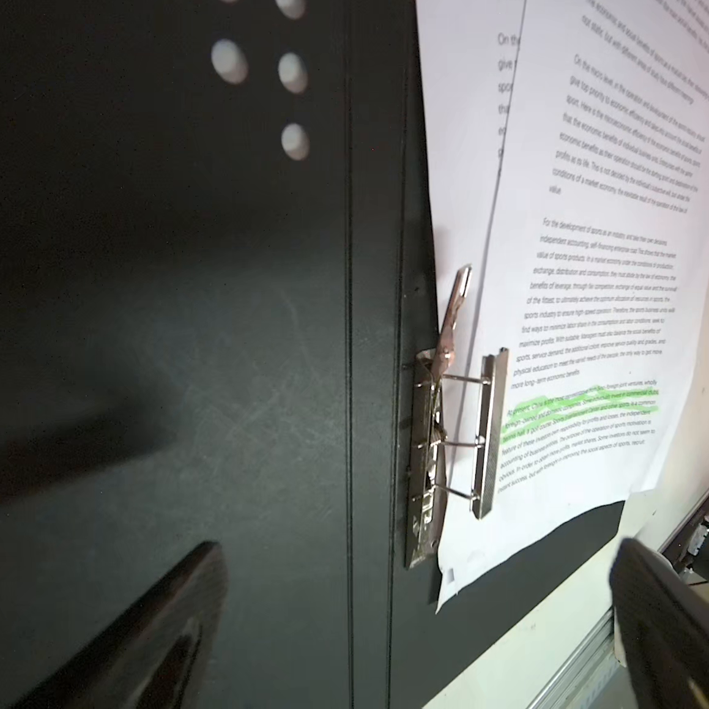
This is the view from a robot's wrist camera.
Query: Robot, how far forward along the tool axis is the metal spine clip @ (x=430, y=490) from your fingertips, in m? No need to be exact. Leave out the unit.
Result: 0.07
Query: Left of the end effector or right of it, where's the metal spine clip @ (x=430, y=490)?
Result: right
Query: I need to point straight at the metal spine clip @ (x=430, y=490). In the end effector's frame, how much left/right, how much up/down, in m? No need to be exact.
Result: right by 0.01, then down by 0.05
